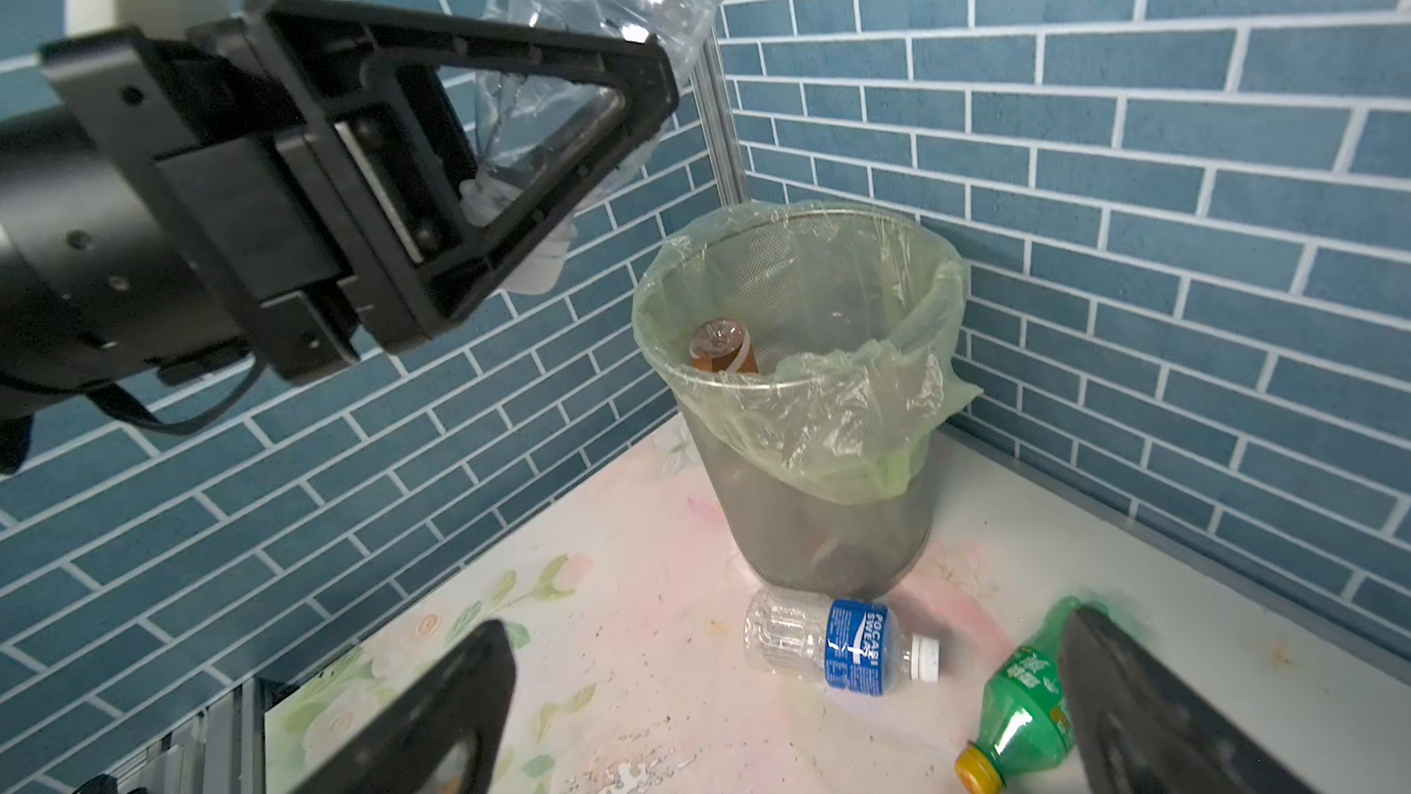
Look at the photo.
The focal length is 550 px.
Q: If the brown bottle at [720, 344] tows the green bottle at [1026, 727] behind it, which way is the pair heading in the image, right or left?
A: left
Q: If the arm carries something sideways from the green bottle at [1026, 727] to the brown bottle at [720, 344], which direction does it move across the picture, left or right?
A: left
